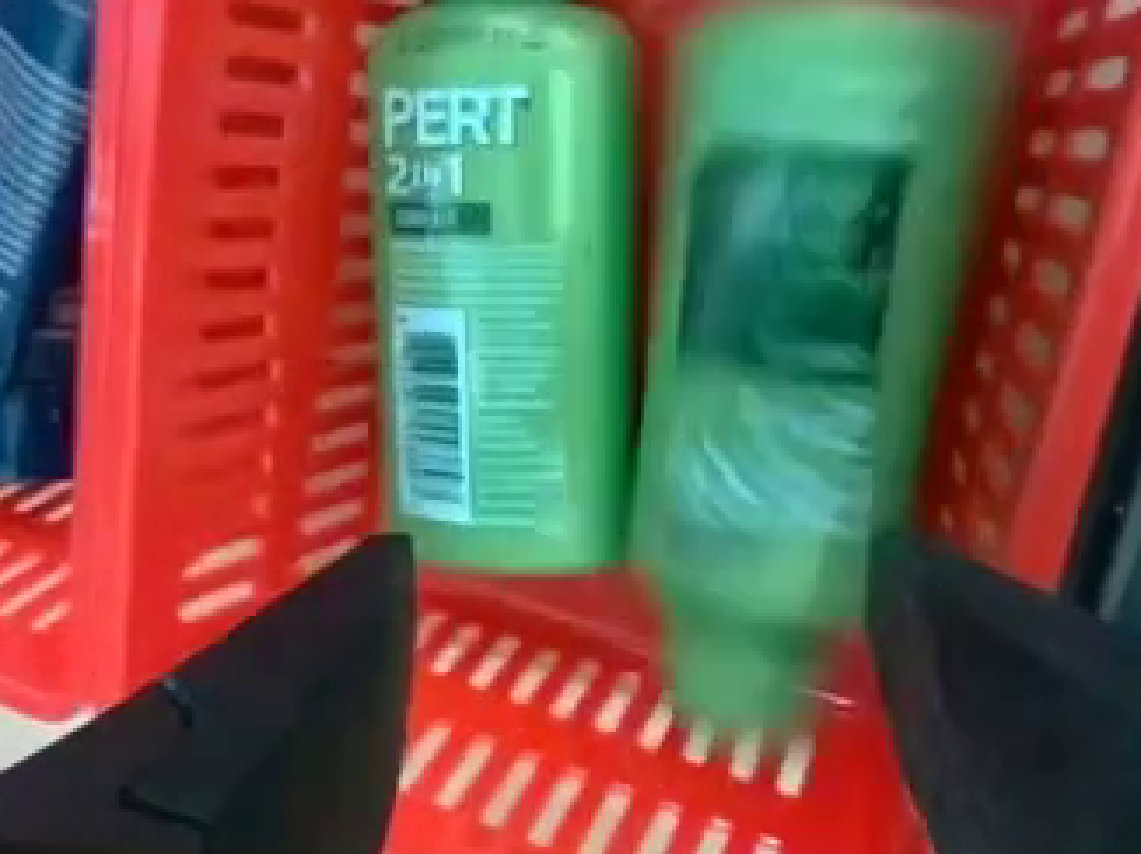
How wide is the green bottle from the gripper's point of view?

35 mm.

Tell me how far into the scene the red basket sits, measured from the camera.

107 mm.

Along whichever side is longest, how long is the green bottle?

104 mm.

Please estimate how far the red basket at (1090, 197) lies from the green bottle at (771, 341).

43 mm.

